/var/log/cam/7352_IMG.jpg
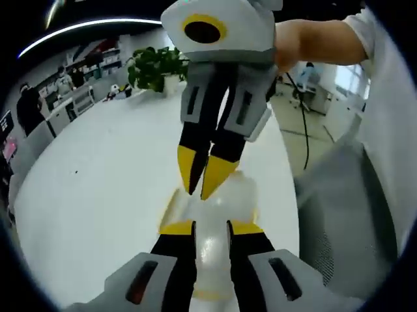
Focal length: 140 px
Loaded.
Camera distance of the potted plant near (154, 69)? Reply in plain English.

The potted plant near (154, 69) is at a depth of 49.4 cm.

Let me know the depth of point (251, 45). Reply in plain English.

Point (251, 45) sits 6.7 cm from the camera.

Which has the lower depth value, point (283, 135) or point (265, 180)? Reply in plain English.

Of point (283, 135) and point (265, 180), the shallower in depth is point (265, 180).

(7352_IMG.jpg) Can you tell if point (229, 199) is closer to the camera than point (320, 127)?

Yes

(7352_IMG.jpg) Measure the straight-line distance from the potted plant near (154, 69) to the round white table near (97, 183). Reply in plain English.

A string stretched from the potted plant near (154, 69) to the round white table near (97, 183) would measure 52.1 cm.

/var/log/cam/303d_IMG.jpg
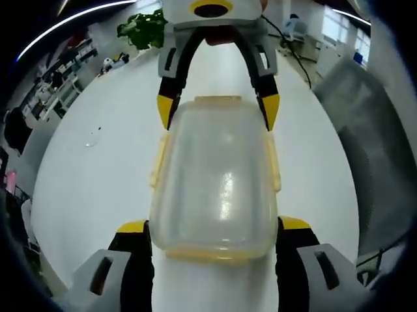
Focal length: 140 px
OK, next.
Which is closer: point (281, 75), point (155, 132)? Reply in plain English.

Between point (281, 75) and point (155, 132), the lens is nearest to point (155, 132).

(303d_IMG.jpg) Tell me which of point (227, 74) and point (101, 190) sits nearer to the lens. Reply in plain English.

Of the two, point (227, 74) and point (101, 190), the one nearest the camera is point (101, 190).

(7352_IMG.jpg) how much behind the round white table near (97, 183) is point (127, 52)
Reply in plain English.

From the camera, point (127, 52) is more distant than the round white table near (97, 183) by 313.6 cm.

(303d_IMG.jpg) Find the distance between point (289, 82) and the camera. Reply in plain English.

Point (289, 82) appears at a camera distance of 30.8 cm.

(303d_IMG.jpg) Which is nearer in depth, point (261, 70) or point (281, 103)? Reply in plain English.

Between point (261, 70) and point (281, 103), the one more in the foreground is point (261, 70).

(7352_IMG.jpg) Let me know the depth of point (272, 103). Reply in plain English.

The z-distance from the camera to point (272, 103) is 271.3 cm.

